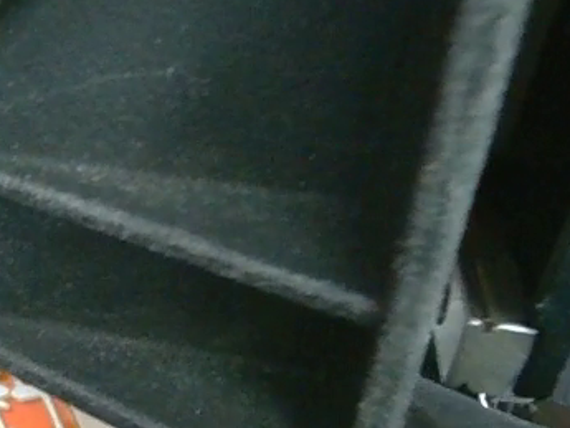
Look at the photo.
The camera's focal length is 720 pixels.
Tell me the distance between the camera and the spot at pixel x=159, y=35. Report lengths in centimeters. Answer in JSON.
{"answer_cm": 6.2}
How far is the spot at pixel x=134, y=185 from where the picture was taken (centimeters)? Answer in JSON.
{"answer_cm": 6.7}
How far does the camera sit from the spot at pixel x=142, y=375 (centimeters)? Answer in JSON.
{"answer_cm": 7.5}
